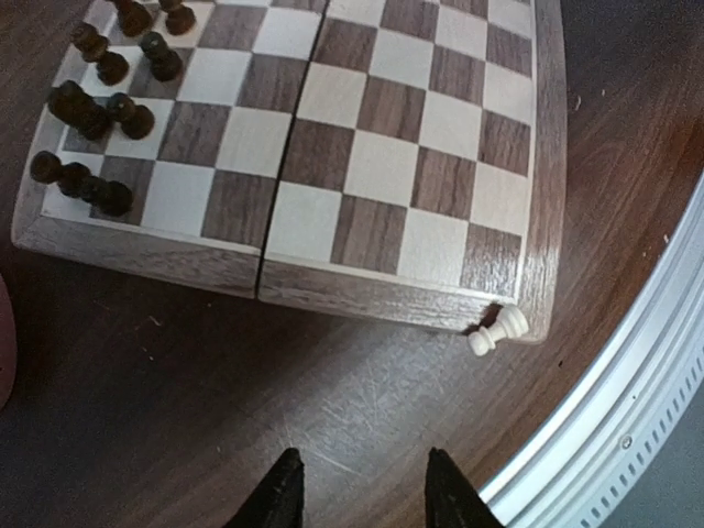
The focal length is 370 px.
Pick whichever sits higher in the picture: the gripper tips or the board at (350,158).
The board at (350,158).
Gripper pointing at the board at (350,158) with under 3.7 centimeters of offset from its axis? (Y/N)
N.
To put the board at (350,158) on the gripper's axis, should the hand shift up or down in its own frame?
Up.
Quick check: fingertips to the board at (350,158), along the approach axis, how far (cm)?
~10.1 centimeters.
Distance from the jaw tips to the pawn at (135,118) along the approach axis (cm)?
~8.5 centimeters.
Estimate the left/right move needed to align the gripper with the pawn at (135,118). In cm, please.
Left: 10.1 centimeters.
